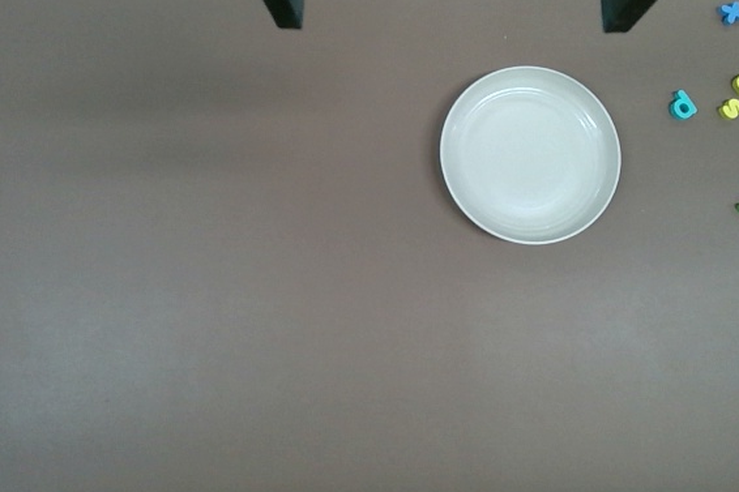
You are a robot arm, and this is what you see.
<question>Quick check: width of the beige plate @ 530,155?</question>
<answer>Approx. 199 mm.</answer>
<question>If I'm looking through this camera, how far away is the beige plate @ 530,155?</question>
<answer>Approx. 567 mm.</answer>
